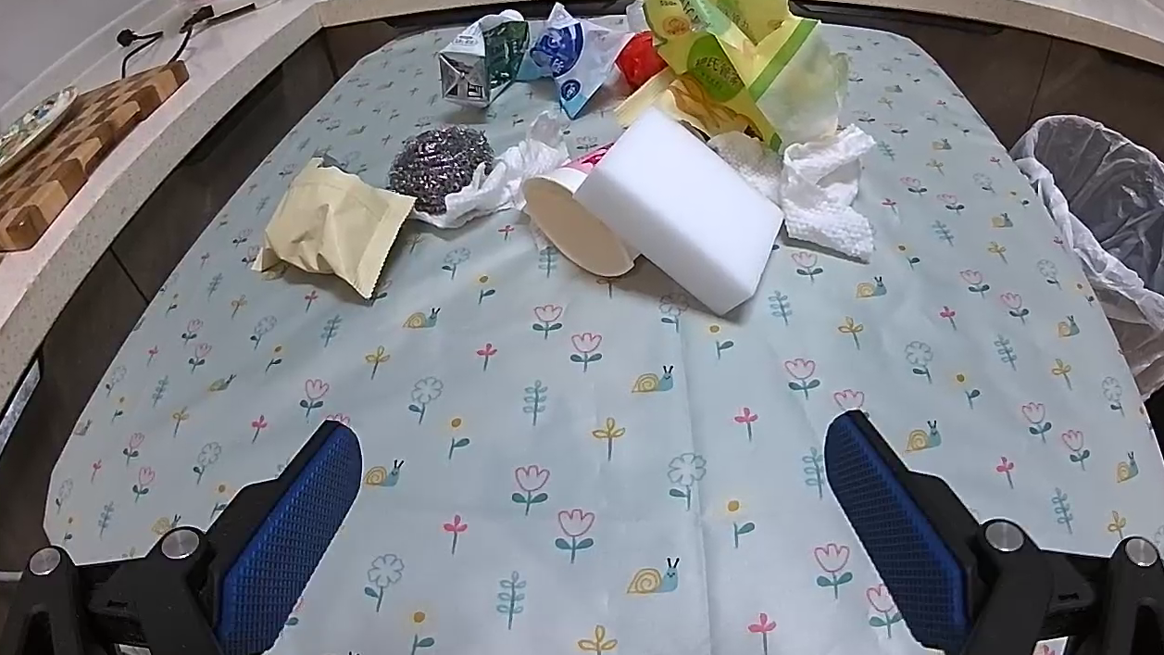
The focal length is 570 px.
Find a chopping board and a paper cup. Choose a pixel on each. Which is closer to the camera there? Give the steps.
Chopping board: at (110, 108), depth ~ 42.5 cm
Paper cup: at (573, 230), depth ~ 32.0 cm
Compare the depths: 32.0 < 42.5
Closer to the camera: paper cup
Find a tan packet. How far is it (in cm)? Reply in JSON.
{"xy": [331, 221], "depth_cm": 32.0}
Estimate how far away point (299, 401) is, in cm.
27.6
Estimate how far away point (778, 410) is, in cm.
24.8
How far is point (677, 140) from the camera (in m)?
0.295
